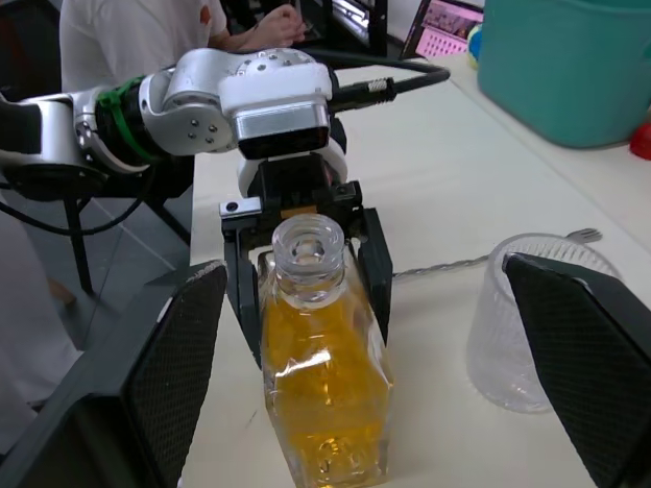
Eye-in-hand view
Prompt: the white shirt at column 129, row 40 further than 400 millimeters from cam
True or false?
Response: true

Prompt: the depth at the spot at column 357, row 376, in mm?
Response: 168 millimeters

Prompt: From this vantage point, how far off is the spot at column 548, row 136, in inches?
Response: 19.1 inches

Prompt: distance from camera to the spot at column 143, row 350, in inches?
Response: 2.4 inches

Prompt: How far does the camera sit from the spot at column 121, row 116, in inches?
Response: 11.4 inches

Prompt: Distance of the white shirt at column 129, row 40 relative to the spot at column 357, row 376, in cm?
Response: 92.6 centimeters

